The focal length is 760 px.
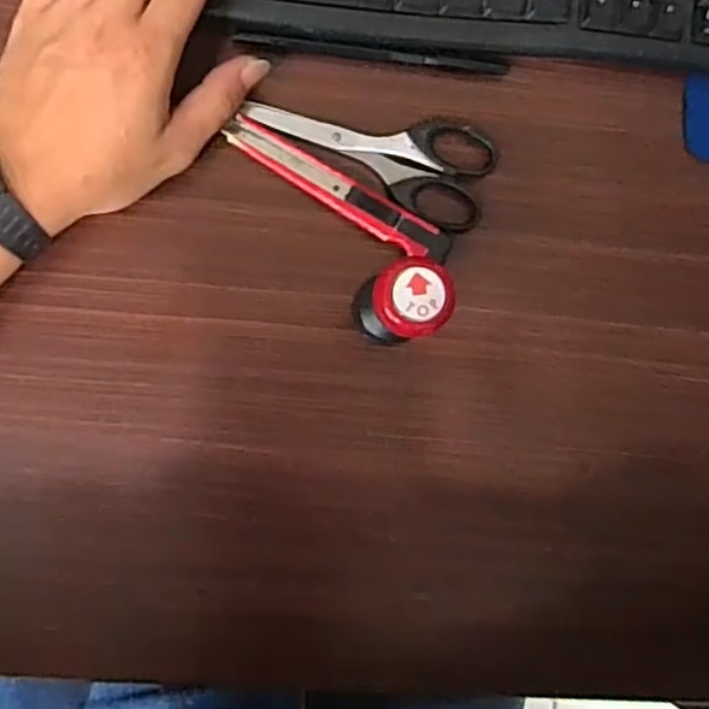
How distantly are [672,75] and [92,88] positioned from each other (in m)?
0.307

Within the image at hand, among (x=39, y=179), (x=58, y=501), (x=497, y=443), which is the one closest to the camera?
(x=39, y=179)

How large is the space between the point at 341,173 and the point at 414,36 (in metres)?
0.084

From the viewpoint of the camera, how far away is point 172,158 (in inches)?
14.23

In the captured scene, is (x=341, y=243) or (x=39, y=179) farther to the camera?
(x=341, y=243)

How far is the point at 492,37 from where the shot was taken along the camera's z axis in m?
0.399

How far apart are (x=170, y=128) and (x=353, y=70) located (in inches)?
4.20

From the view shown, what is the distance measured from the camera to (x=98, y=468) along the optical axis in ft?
1.234

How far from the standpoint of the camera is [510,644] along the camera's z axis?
1.418 ft

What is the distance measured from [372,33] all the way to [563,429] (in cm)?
23.4

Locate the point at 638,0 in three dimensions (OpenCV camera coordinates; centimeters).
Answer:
(15.2, -19.0, 40.2)

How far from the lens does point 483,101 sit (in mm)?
403

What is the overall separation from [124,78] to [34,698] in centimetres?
41.7

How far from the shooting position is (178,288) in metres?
0.381

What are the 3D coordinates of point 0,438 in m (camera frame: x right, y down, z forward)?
(-0.173, 0.041, 0.365)

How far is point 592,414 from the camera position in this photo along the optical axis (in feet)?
1.347

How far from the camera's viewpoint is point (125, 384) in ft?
1.242

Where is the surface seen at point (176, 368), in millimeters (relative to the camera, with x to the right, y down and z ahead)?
(-91, 7, 383)

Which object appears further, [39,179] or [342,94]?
[342,94]

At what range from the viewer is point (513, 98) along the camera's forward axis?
40.3 centimetres

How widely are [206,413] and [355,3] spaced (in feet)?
0.746

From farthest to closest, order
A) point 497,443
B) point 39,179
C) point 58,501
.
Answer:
1. point 497,443
2. point 58,501
3. point 39,179
